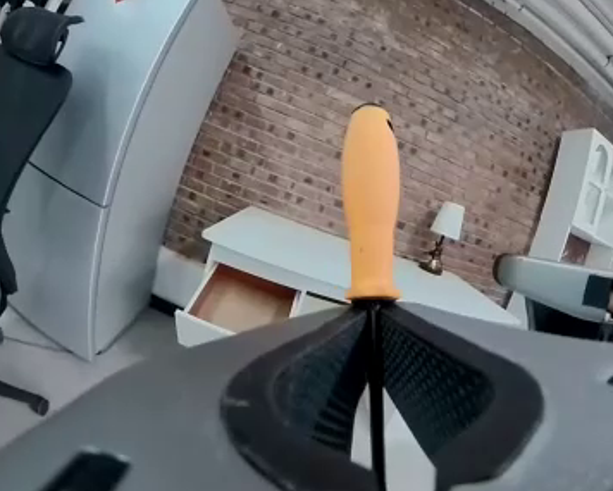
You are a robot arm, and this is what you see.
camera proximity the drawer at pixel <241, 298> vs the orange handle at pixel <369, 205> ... orange handle
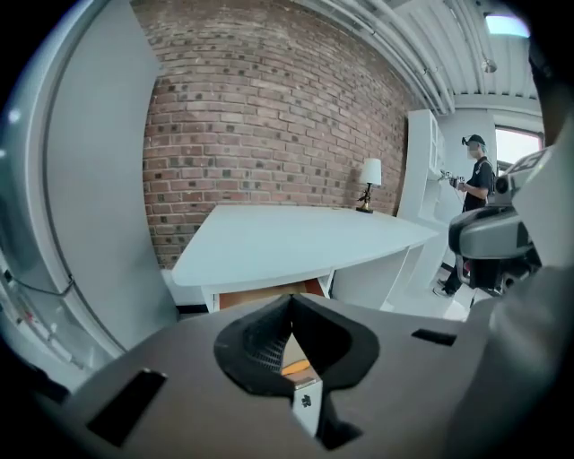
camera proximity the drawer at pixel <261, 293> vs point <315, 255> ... point <315, 255>
